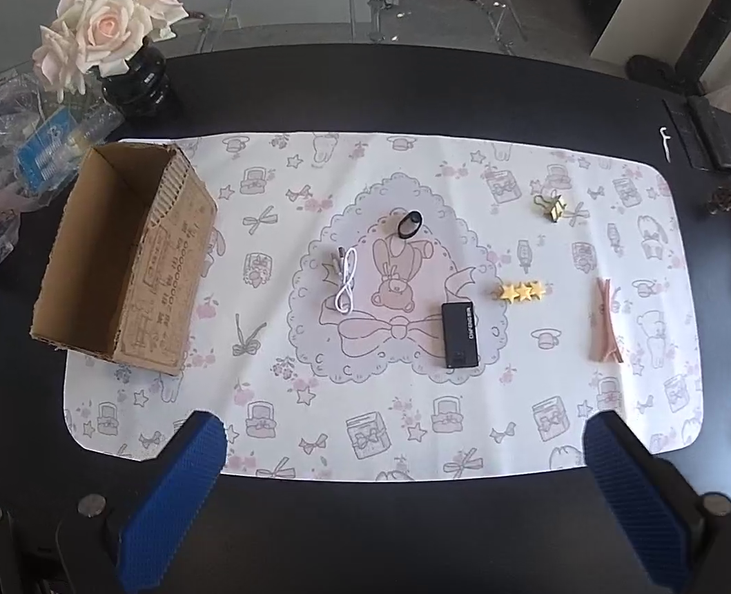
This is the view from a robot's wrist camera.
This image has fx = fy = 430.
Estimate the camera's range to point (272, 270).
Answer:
45 cm
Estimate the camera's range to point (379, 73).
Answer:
52 cm
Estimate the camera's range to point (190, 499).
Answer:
9 cm
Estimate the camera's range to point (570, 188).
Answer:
48 cm
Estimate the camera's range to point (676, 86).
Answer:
129 cm
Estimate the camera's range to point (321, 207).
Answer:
47 cm
